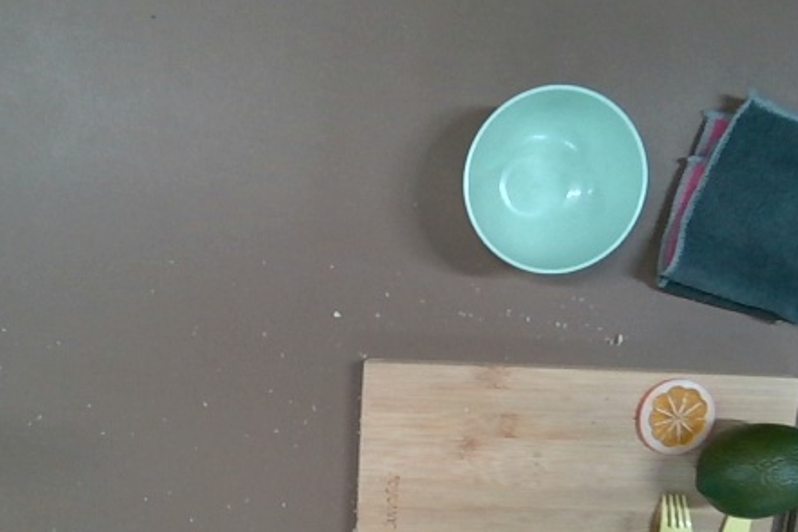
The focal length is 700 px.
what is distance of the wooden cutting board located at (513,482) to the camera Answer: It's 0.534 meters away.
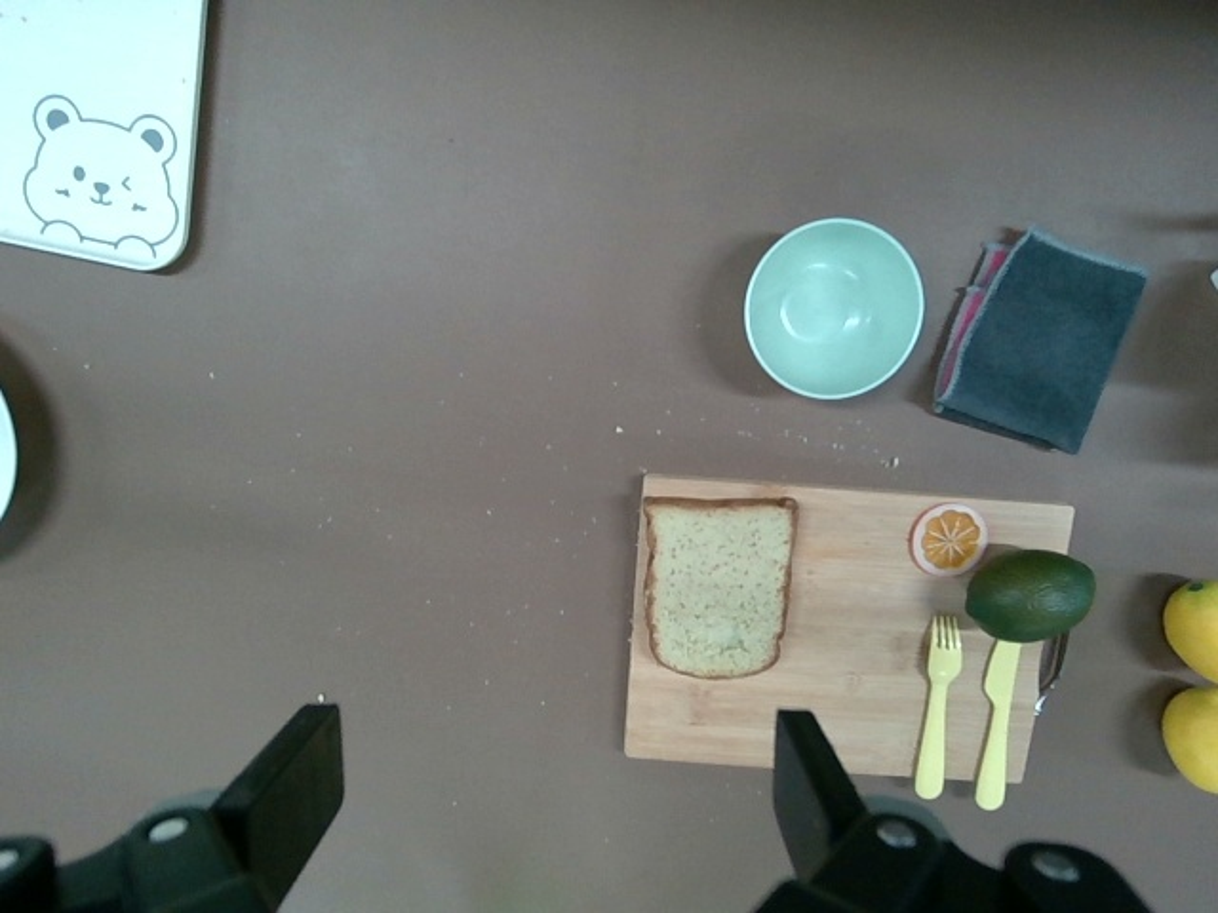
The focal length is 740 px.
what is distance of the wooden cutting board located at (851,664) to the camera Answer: It's 0.585 meters away.
